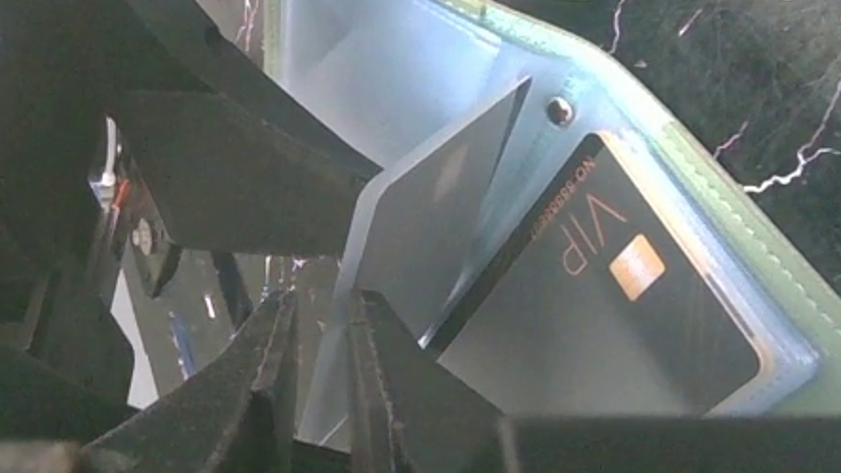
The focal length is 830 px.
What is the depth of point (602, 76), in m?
0.151
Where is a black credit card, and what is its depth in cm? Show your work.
Pixel: (589, 280)
Opposite edges: (509, 237), (721, 401)
Size in the image = √((721 − 509)² + (401 − 237)²) = 268 px
True size ≈ 5.3 cm
Depth = focal length × true size / size in the image = 830 × 5.3 / 268 = 16.4 cm
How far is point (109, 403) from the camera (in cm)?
12.9
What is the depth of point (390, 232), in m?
0.163
